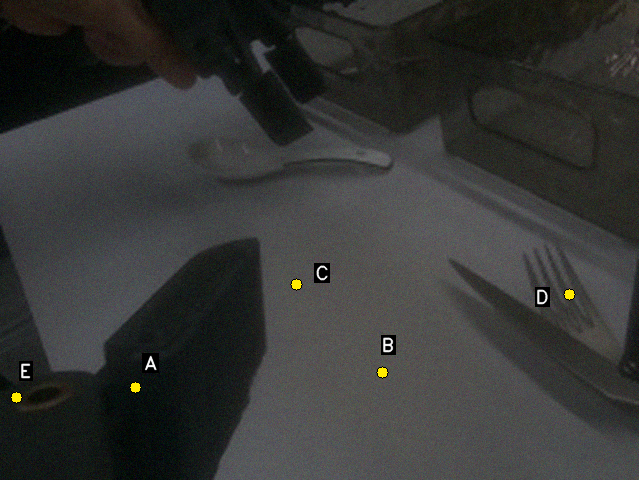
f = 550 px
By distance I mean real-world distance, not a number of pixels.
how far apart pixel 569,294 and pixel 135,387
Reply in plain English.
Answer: About 21.6cm apart.
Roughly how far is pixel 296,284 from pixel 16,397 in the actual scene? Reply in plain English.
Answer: Somewhere around 22.0cm.
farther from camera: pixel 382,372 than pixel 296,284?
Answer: No
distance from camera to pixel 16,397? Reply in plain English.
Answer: 6.7cm or so.
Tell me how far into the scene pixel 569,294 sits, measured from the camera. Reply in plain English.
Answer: It's roughly 23.7cm from the lens.
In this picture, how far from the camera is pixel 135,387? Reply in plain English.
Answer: The camera is 6.8cm from pixel 135,387.
